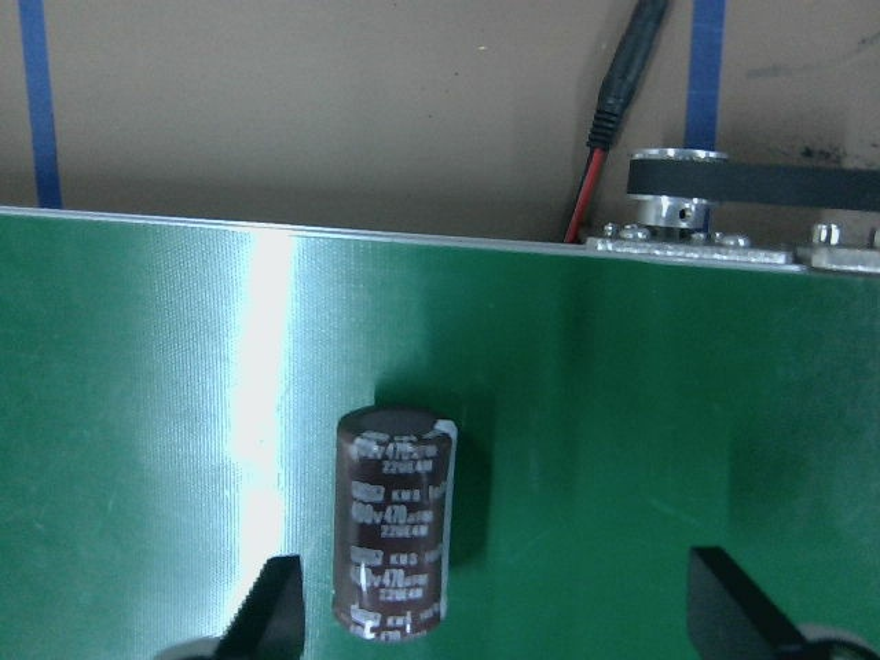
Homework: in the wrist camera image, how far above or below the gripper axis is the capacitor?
14 mm up
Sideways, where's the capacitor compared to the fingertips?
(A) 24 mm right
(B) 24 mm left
(B)
